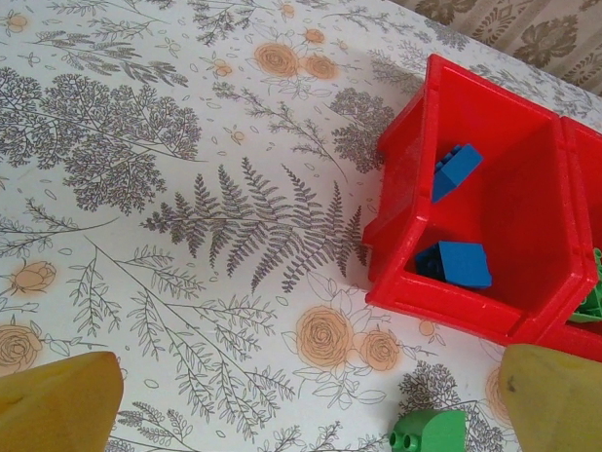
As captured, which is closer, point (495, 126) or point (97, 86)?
point (97, 86)

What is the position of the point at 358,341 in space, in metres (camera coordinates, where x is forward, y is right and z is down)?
(0.256, 0.039, 0.078)

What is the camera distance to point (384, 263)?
230mm

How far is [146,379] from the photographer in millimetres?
209

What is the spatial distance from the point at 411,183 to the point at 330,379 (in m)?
0.138

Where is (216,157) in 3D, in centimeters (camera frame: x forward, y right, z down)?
(27.9, -6.2, -5.0)

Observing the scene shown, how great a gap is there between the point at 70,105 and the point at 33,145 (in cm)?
3.9

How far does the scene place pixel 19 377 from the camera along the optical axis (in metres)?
0.078

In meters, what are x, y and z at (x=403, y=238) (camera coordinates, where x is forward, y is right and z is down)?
(0.219, 0.059, 0.007)

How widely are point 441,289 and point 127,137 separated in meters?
0.234

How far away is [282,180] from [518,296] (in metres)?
0.190

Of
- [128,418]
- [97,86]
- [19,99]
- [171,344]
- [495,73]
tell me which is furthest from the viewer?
[495,73]

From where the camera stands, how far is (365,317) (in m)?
0.264

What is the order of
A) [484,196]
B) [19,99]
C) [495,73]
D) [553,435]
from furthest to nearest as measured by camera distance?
1. [495,73]
2. [484,196]
3. [19,99]
4. [553,435]

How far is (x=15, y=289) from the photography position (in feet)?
0.679

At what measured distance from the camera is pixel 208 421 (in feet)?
0.690

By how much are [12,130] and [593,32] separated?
58.4cm

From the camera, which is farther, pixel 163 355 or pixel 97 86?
pixel 97 86

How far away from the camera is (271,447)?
0.703 feet

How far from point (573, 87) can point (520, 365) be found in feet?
1.753

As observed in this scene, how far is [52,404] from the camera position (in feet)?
0.235

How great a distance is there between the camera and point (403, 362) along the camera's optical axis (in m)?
0.259
